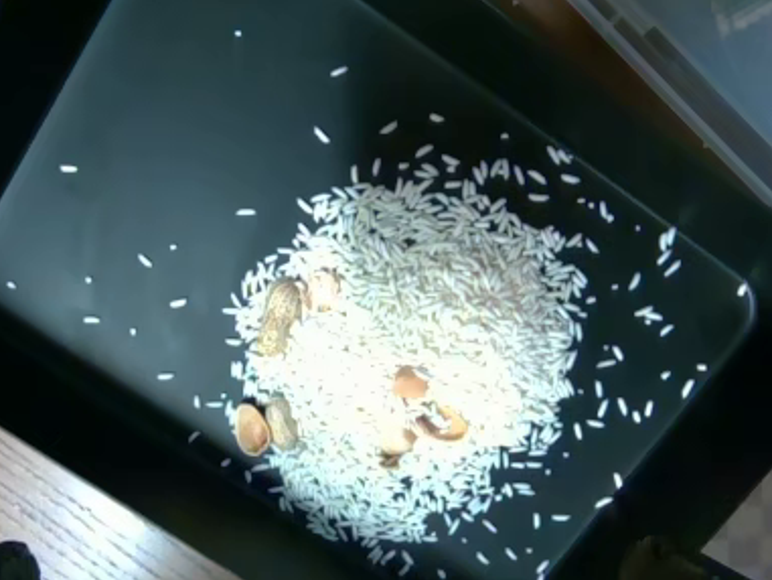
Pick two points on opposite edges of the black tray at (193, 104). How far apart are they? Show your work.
Physical span ≈ 18.8 cm
Edges: (196, 546), (519, 35)
Span in the image = √((519 − 196)² + (546 − 35)²) = 605 px
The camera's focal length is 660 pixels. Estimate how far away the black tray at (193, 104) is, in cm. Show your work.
Distance from the camera = focal length × physical span / span in the image = 660 × 18.8 / 605 = 20.5 cm
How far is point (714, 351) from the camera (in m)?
0.237
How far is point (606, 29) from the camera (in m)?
0.212
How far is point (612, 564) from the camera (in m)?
0.239
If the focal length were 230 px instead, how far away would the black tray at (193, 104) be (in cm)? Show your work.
Distance from the camera = focal length × physical span / span in the image = 230 × 18.8 / 605 = 7.1 cm
